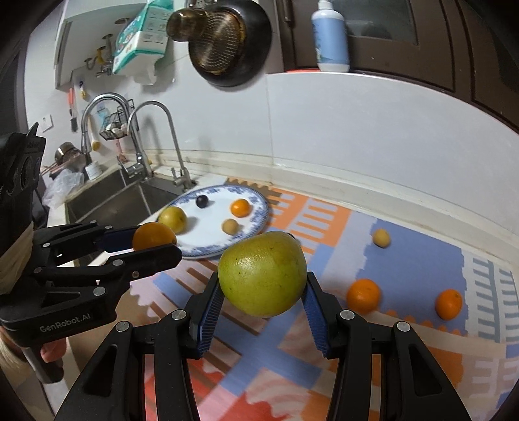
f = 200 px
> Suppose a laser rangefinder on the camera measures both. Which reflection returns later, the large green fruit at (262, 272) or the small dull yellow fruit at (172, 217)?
The small dull yellow fruit
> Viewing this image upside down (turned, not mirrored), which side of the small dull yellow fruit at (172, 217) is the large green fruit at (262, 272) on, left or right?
Left
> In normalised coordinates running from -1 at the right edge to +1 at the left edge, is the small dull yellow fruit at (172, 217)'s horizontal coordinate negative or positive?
Positive
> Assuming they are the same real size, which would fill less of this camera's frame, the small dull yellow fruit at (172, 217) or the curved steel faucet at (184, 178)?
The curved steel faucet
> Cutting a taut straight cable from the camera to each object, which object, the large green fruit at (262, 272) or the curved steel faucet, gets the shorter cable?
The large green fruit
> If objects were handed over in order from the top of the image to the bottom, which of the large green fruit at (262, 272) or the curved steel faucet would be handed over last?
The large green fruit
